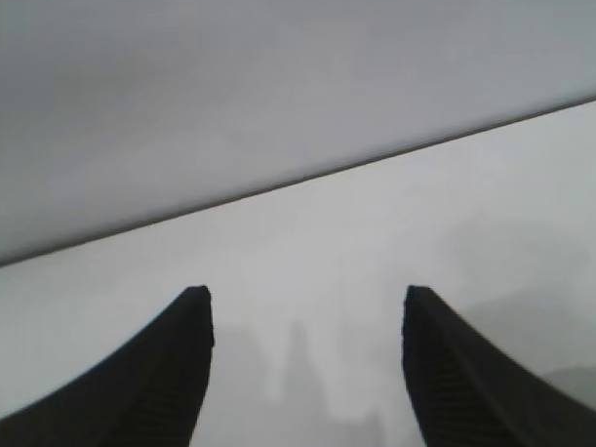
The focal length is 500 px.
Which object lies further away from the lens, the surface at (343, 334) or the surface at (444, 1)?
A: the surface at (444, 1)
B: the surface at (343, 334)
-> B
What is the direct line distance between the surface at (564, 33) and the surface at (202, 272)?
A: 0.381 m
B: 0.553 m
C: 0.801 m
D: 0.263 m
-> D
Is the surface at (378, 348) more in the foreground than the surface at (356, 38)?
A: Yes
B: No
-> B
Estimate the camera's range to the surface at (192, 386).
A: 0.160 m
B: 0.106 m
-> B
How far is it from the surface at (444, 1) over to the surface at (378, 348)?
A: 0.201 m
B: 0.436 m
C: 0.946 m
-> A
